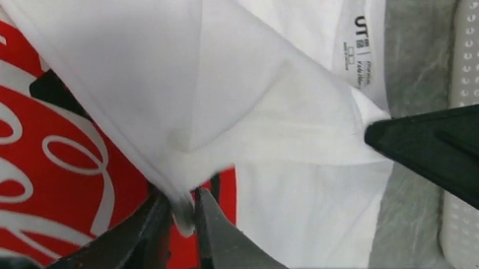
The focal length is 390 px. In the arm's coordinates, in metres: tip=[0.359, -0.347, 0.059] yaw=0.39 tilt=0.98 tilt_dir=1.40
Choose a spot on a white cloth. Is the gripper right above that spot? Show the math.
White cloth: pixel (204, 33)
Going straight down, the gripper lands at: (134, 180)
Error right in the image ≈ 0.025 m
Error up in the image ≈ 0.066 m
Image right, in the arm's axes = (cos(yaw), sin(yaw)) = (cos(0.39), sin(0.39)) = (0.925, 0.380)
Image up, in the arm's axes = (-sin(yaw), cos(yaw)) = (-0.380, 0.925)
Move = error right × image right + error up × image up = 0.025 × (0.925, 0.380) + 0.066 × (-0.380, 0.925) = (-0.002, 0.071) m
Target = tip + move = (0.359, -0.347) + (-0.002, 0.071) = (0.357, -0.276) m
Length of the move = √((-0.002)² + 0.071²) = 0.071 m
Lined up (within 0.02 m)? 0.071 ≥ 0.02, so no
